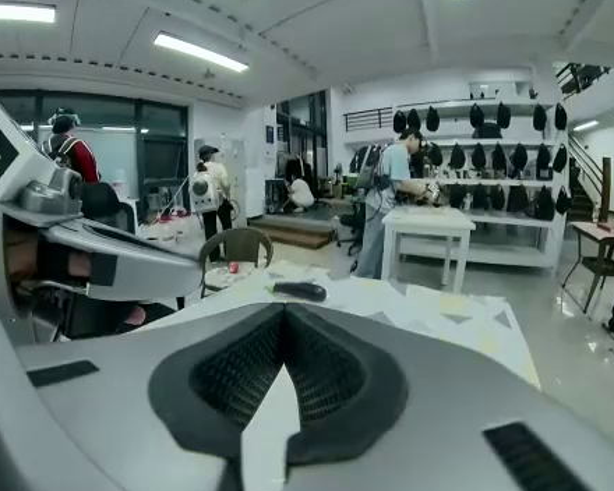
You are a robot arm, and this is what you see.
Check: the spot at 251,141 nearer than 190cm to camera?
[A] No [B] Yes
[A]

How distant is the spot at 345,290 from the spot at 141,228?
[A] 1387cm [B] 341cm [C] 688cm [D] 169cm
[B]

Guess how far the spot at 328,67 is from the lens.
[A] 51cm [B] 89cm [C] 155cm [D] 269cm
[D]

From where the camera stands, is the spot at 332,262 or the spot at 345,290 closer?
[A] the spot at 345,290 [B] the spot at 332,262
[A]

How much further from the camera does the spot at 263,193 appear to be than the spot at 430,110?
[A] 256cm [B] 157cm [C] 96cm
[A]

